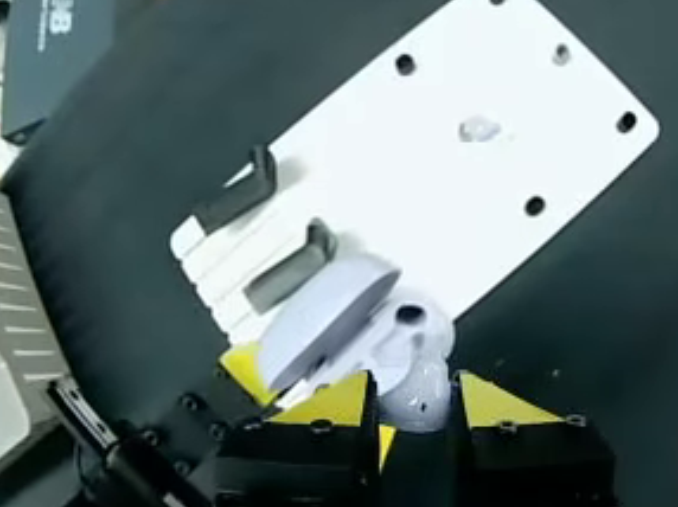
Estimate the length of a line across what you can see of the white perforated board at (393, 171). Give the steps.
Actual size ≈ 15.7 cm
Opposite edges: (330, 97), (492, 286)
Apparent size = √((492 − 330)² + (286 − 97)²) = 249 px
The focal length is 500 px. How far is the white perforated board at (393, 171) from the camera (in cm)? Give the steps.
Distance from the camera = focal length × actual size / apparent size = 500 × 15.7 / 249 = 31.5 cm
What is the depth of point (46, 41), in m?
0.53
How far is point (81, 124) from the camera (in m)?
0.36
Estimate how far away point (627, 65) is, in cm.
30.9
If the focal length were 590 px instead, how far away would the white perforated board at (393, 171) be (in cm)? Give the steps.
Distance from the camera = focal length × actual size / apparent size = 590 × 15.7 / 249 = 37.2 cm
